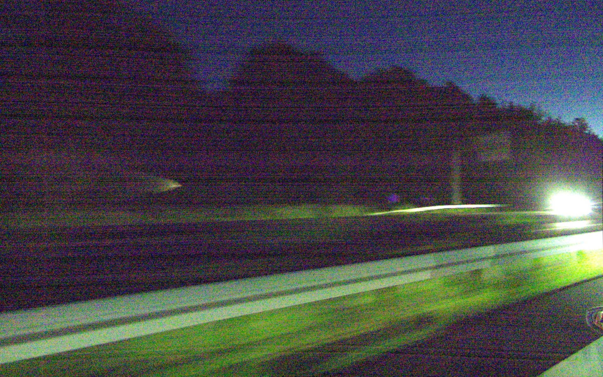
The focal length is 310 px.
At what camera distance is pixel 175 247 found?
4.49 m

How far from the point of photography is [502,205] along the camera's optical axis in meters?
41.4

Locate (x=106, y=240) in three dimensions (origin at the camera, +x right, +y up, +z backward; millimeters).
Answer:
(-2809, -680, -4397)

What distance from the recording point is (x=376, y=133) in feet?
114

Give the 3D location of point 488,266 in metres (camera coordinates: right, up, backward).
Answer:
(3.21, -1.26, -5.37)

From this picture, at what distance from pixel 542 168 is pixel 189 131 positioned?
6188 cm

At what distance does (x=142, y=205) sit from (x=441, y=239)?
21083mm

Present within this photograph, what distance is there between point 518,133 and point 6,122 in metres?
60.0

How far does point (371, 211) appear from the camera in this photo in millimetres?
28917

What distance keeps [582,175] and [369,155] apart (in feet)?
207

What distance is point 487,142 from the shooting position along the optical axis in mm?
36577

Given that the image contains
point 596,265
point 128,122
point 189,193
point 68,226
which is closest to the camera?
point 596,265

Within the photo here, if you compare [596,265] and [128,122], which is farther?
[128,122]

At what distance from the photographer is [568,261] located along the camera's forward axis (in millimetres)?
6884

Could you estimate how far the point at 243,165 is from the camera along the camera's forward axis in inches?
1081

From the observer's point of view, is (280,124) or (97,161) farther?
(280,124)

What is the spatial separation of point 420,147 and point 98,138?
106ft

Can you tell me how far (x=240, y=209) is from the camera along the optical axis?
2263 centimetres

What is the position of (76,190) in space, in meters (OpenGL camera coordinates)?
(-15.34, 0.02, -20.86)

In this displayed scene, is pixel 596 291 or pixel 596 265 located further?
pixel 596 265

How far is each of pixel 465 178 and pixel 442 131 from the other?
727 cm

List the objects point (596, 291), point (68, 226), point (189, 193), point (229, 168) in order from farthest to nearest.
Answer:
1. point (229, 168)
2. point (189, 193)
3. point (68, 226)
4. point (596, 291)

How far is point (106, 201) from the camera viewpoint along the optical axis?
21.2m
